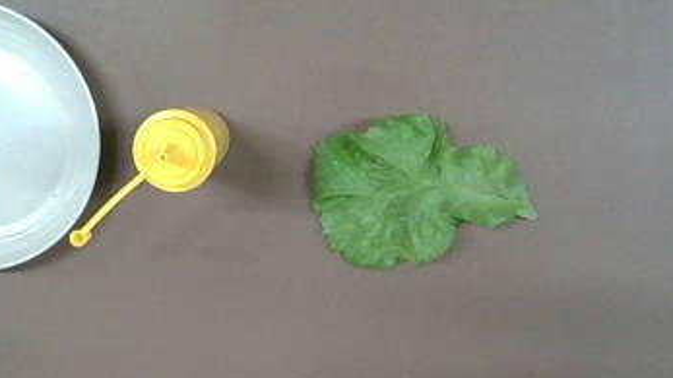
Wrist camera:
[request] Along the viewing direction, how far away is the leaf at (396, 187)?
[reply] I'd estimate 22.2 inches.
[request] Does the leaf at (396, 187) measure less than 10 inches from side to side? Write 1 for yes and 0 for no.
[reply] 1
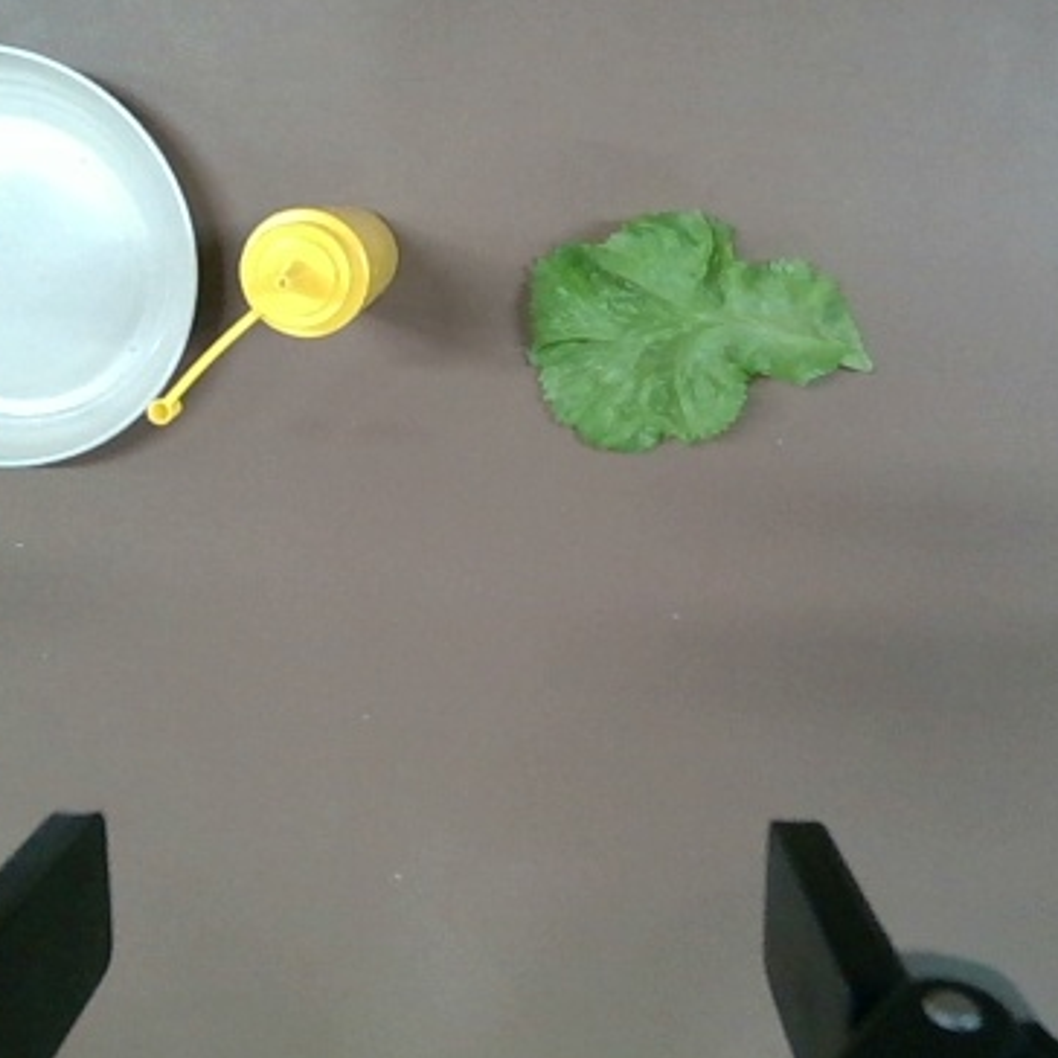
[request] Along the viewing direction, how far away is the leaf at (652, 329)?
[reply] I'd estimate 21.6 inches.
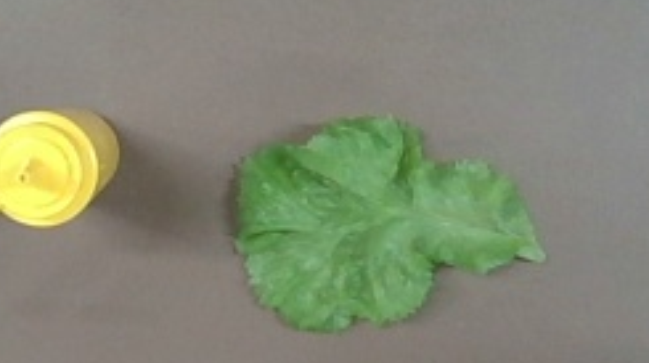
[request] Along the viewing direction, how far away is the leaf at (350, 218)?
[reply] I'd estimate 21.9 inches.
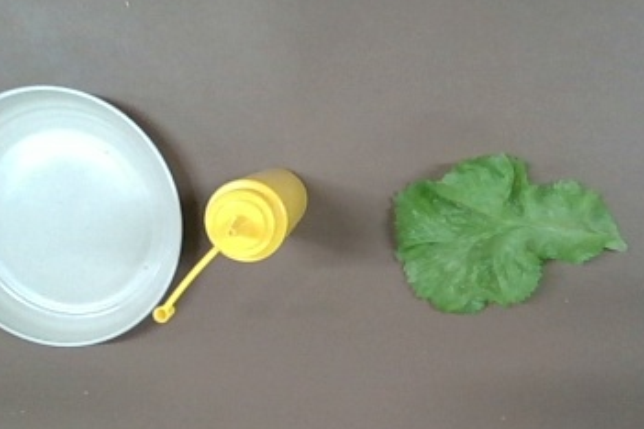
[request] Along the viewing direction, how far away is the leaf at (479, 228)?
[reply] I'd estimate 20.7 inches.
